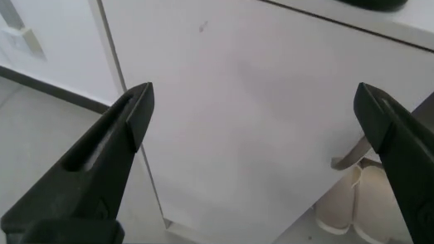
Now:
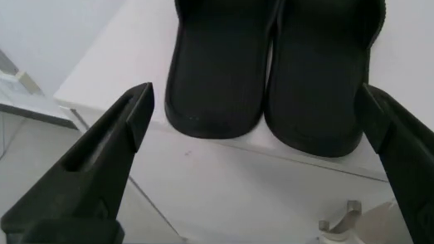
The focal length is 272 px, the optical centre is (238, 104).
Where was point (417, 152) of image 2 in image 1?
on the gripper
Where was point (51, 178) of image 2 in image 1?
on the gripper
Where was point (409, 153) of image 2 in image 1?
on the gripper
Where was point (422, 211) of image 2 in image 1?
on the gripper
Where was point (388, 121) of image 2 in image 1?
on the gripper
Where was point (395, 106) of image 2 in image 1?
on the gripper
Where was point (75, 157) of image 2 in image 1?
on the gripper
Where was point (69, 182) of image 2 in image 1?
on the gripper
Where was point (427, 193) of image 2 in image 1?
on the gripper
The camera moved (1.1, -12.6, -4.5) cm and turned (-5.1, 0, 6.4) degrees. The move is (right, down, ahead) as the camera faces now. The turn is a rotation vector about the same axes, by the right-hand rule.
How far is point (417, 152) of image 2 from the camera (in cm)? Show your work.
Same point in image 1: it moves with the camera, so can't triangulate
Depth: about 8.3 cm
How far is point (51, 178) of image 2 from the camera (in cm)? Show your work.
Same point in image 1: it moves with the camera, so can't triangulate
Depth: about 7.0 cm
